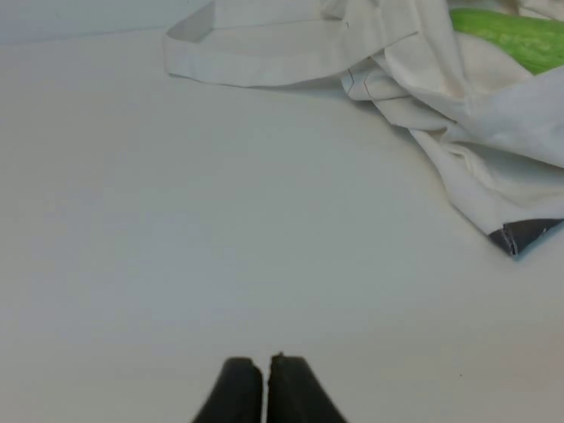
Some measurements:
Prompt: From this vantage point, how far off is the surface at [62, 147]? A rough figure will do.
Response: About 42 cm

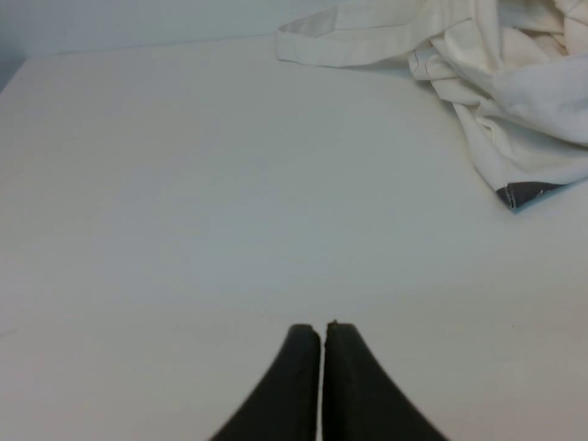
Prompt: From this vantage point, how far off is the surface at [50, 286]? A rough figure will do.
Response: About 32 cm

